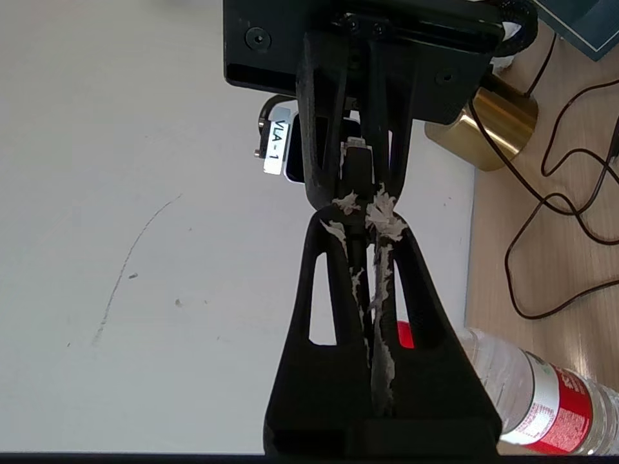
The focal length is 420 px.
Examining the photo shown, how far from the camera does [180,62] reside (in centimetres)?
52.0

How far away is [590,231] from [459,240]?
0.558 feet

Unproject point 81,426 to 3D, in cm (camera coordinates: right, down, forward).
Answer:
(-18.6, 15.8, 34.2)

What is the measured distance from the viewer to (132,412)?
0.358 m

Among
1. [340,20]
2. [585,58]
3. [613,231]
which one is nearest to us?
[340,20]

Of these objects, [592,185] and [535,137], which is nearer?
[592,185]

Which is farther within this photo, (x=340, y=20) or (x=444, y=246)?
(x=444, y=246)

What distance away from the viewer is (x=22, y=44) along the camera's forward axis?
0.459 metres

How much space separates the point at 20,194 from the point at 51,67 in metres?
0.155

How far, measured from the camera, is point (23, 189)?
15.84 inches

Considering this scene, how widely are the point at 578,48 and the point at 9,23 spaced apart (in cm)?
67.2

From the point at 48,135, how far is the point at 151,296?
0.198 meters

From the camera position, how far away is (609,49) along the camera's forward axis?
1.626 ft

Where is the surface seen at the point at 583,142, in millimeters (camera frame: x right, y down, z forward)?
(318, -104, 477)

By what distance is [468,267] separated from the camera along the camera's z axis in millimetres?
582

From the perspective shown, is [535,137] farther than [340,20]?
Yes

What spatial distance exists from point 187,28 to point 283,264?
1.093ft

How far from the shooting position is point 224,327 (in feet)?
1.355

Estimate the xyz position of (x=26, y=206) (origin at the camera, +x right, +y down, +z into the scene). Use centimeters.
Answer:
(-26.5, -2.4, 39.7)

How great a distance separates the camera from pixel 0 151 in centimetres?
40.9

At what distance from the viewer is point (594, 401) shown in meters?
0.286

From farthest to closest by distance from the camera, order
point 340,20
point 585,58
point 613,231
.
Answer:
point 585,58 > point 613,231 > point 340,20

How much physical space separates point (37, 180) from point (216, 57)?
0.261m
